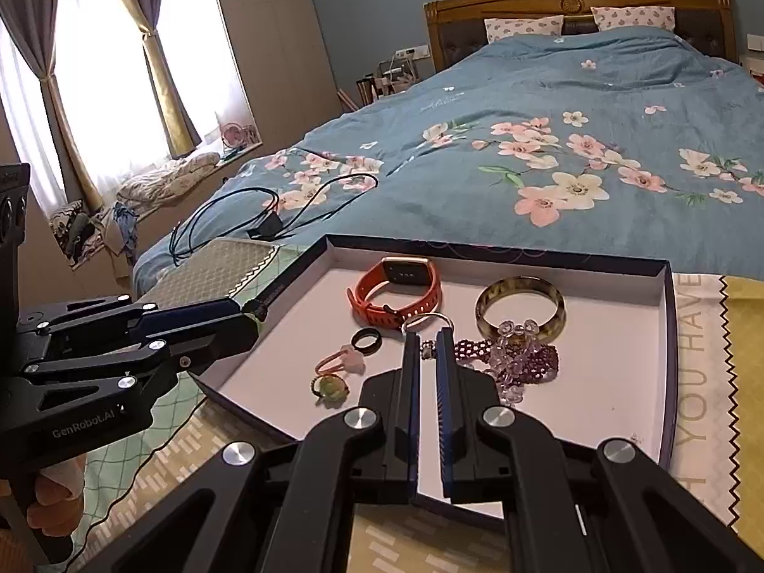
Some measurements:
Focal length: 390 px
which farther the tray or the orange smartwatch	orange smartwatch
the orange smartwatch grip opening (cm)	7.0
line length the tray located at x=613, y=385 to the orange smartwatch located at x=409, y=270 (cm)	17.5
